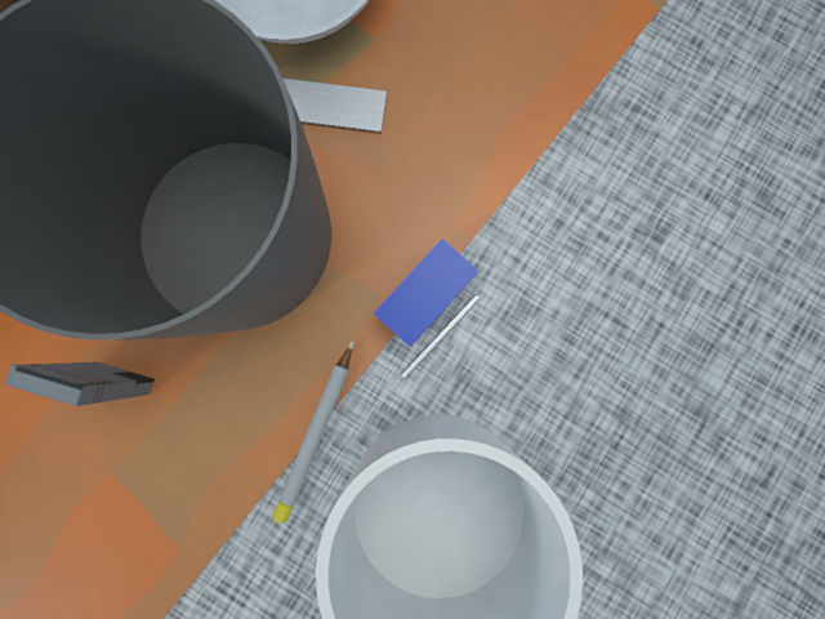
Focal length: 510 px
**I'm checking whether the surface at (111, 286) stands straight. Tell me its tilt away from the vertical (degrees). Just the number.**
5

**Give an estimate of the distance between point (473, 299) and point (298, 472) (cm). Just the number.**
14.0

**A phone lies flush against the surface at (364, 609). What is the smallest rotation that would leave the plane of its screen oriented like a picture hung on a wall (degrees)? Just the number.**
1

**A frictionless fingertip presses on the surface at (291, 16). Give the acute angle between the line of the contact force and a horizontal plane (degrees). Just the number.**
89

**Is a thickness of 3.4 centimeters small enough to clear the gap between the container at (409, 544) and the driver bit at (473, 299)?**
no

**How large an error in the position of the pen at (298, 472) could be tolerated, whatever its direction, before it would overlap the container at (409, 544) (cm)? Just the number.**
2.4

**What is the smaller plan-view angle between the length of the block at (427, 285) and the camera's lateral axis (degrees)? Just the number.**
48

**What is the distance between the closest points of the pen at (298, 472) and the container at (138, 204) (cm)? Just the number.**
3.7

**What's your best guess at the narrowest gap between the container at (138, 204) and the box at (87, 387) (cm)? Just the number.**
3.4

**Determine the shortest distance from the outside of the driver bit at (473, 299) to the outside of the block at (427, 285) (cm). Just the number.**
0.6

